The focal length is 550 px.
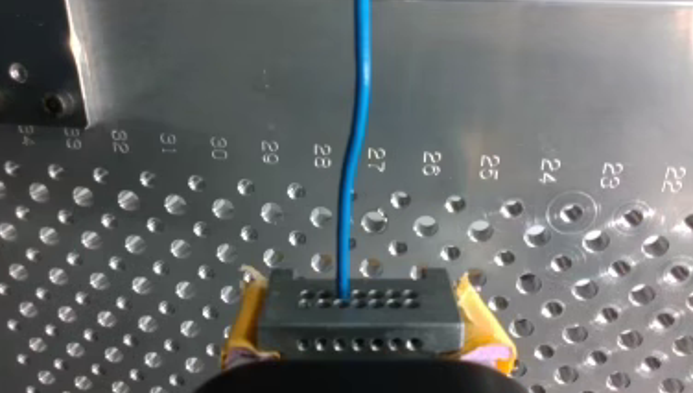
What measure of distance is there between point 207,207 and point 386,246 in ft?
0.239

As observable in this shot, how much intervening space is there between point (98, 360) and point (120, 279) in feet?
0.167

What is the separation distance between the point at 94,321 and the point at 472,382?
8.83 inches

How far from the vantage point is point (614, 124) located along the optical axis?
0.599ft

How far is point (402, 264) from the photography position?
0.215 m

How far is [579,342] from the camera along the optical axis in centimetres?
21.4

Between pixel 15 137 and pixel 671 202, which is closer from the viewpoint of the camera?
pixel 671 202

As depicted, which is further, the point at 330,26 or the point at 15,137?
the point at 15,137

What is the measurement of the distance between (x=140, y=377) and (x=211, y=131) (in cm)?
13.3

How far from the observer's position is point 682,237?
19.2 centimetres

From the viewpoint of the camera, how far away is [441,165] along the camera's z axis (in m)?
0.198

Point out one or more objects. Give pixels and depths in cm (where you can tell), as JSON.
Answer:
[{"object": "blue cable", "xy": [352, 170]}, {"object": "black perforated block", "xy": [362, 309], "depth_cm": 10.9}]

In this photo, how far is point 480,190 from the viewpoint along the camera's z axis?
199mm

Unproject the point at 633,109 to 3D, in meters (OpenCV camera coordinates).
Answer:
(0.092, -0.028, 0.180)

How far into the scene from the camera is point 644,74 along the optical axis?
0.176 m

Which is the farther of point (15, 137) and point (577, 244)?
point (15, 137)

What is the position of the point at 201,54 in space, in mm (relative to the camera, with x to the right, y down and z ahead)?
(-51, -50, 198)

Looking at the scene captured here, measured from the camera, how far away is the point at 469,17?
17.8 cm
